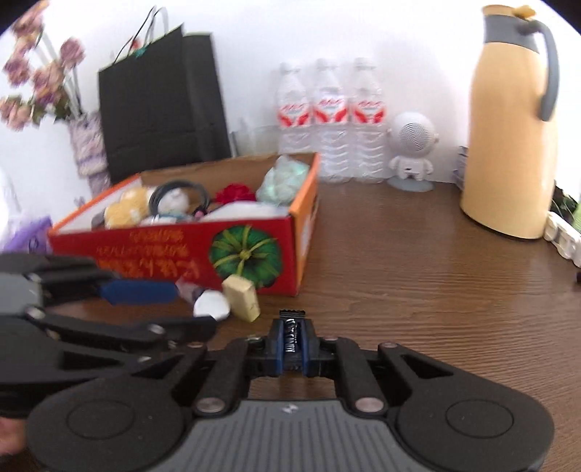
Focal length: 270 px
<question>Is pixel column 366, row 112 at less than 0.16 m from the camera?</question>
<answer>no</answer>
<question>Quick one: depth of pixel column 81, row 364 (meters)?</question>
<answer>Maybe 0.073 m.</answer>
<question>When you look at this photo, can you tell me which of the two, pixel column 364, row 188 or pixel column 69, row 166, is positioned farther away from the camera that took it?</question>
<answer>I'd go with pixel column 69, row 166.</answer>
